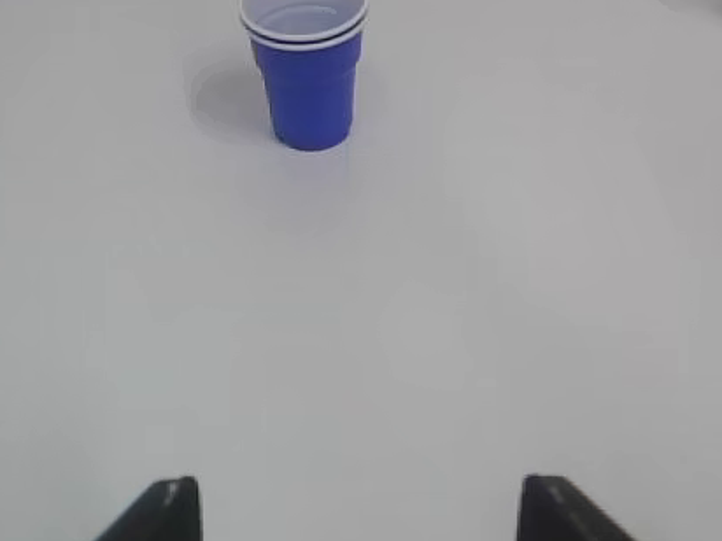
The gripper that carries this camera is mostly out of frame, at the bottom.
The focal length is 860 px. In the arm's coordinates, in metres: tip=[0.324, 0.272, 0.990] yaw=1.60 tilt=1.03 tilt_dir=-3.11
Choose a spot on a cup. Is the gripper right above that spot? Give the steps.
Cup: at (305, 58)
Going straight down, the gripper lands: below the picture
Gap right in the picture ≈ -0.026 m
Gap up in the picture ≈ 0.348 m
Picture right, in the arm's axes = (cos(yaw), sin(yaw)) = (cos(1.60), sin(1.60)) = (-0.029, 1.000)
Picture up, in the arm's axes = (-sin(yaw), cos(yaw)) = (-1.000, -0.029)
Move = gap right × picture right + gap up × picture up = -0.026 × (-0.029, 1.000) + 0.348 × (-1.000, -0.029) = (-0.347, -0.036) m
Goal = tip + move = (0.324, 0.272) + (-0.347, -0.036) = (-0.023, 0.236) m
Length of the move = √((-0.347)² + (-0.036)²) = 0.349 m
Lined up (within 0.02 m)? 0.349 ≥ 0.02, so no
